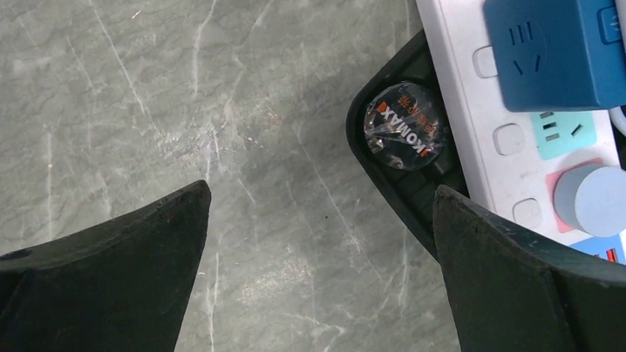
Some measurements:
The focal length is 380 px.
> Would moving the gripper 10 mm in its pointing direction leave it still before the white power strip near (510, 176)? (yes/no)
Yes.
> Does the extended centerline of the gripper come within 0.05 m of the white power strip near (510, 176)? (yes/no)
No.
